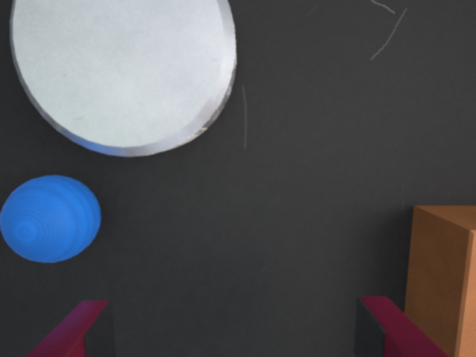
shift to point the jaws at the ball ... left: 7.3cm, up: 3.3cm
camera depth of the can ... 11.5cm
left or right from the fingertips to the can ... left
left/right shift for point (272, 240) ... right: 2.0cm
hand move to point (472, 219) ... right: 10.1cm, up: 3.0cm, forward: 2.8cm
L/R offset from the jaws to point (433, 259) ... right: 9.0cm
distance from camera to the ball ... 12.3cm
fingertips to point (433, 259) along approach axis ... 3.4cm
